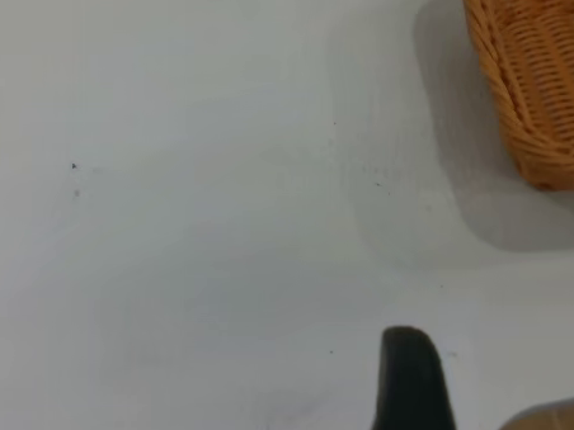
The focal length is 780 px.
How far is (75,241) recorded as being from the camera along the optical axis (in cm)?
47.2

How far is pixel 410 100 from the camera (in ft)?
1.673

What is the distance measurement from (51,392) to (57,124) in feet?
0.582

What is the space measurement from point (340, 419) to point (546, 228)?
0.552 feet

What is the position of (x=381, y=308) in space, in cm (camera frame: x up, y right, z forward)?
(-5.4, 5.4, 44.6)

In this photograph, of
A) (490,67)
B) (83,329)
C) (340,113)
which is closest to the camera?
(490,67)

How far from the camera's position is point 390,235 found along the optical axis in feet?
1.530

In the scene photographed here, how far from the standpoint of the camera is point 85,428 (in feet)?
1.384

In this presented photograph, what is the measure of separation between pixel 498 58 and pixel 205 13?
0.227 meters

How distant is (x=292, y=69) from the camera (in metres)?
0.525

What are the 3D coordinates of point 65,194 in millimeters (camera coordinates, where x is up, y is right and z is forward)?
(13, -138, 487)

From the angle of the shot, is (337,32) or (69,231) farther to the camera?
(337,32)

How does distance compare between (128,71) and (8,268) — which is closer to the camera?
(8,268)

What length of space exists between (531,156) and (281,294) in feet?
0.519

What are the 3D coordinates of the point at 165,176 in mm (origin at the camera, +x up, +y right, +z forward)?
(24, -77, 490)

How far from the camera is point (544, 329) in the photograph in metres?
0.439

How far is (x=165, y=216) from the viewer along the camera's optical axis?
47.7 cm

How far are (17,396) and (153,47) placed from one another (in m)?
0.247

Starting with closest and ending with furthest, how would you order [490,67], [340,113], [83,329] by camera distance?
1. [490,67]
2. [83,329]
3. [340,113]

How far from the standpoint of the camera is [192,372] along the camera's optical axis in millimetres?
433

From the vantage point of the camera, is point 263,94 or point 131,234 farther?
point 263,94

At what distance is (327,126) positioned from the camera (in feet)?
1.651

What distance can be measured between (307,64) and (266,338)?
19.5cm
